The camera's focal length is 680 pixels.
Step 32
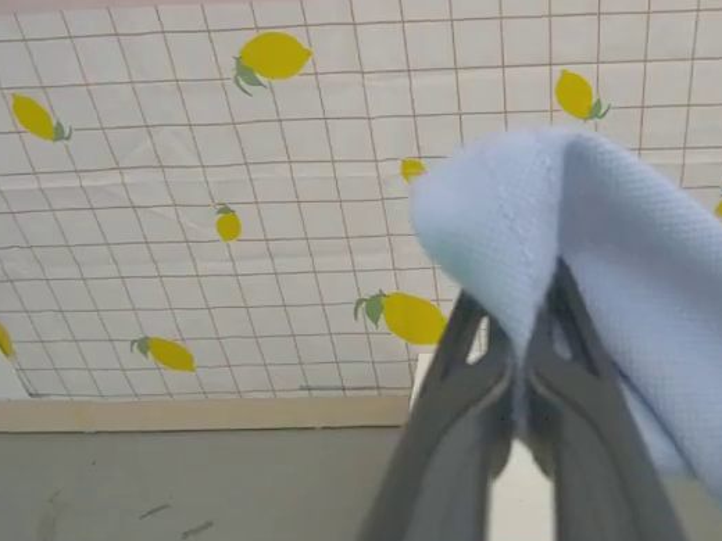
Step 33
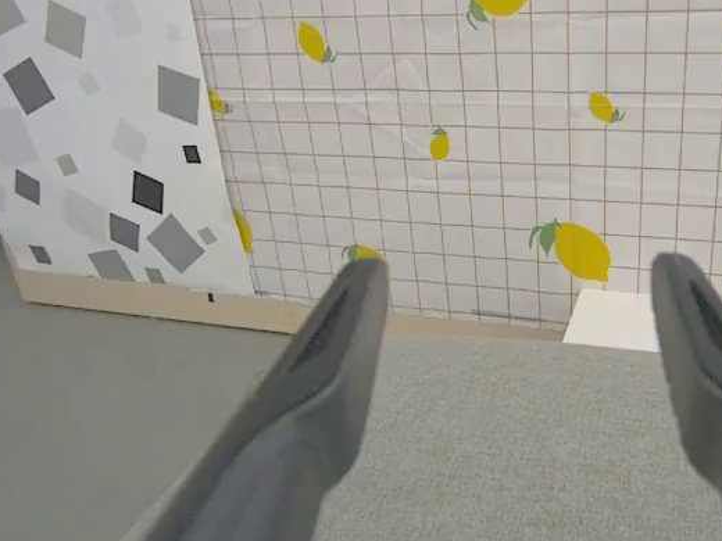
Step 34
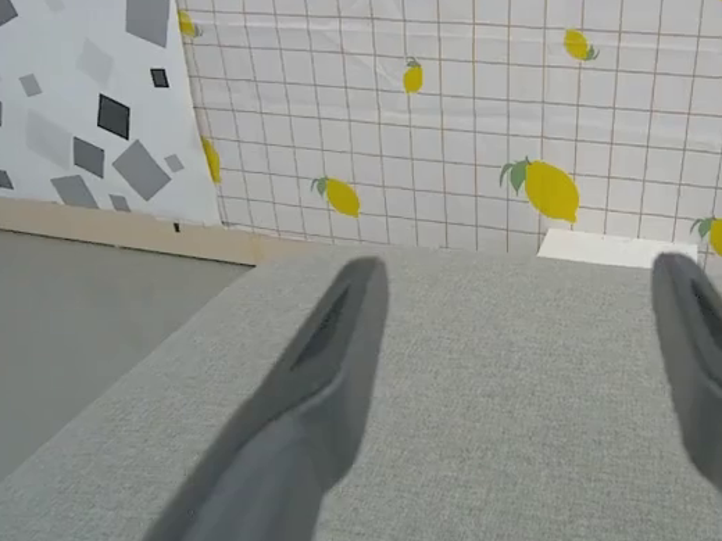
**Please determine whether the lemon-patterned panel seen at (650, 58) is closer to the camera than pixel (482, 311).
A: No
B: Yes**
A: No

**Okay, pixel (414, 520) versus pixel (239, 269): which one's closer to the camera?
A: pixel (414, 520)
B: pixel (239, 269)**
A: pixel (414, 520)

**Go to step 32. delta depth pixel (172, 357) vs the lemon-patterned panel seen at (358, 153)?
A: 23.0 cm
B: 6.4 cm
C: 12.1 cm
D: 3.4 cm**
A: 23.0 cm

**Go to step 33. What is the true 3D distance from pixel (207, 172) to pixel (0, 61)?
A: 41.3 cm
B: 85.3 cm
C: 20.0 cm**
A: 41.3 cm

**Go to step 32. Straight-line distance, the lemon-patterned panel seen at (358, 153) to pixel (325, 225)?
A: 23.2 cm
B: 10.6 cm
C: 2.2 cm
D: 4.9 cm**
B: 10.6 cm

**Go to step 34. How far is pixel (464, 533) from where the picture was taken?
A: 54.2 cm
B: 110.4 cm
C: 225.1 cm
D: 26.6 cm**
D: 26.6 cm

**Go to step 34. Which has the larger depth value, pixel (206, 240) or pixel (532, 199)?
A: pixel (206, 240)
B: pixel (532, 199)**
A: pixel (206, 240)

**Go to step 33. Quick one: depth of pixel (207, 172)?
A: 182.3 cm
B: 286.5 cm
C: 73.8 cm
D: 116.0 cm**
D: 116.0 cm

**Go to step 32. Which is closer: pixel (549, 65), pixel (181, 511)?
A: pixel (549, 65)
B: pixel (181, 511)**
A: pixel (549, 65)

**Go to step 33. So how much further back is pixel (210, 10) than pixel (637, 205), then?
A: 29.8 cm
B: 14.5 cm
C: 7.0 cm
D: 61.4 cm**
B: 14.5 cm

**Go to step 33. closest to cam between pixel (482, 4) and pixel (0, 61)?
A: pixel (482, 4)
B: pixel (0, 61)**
A: pixel (482, 4)

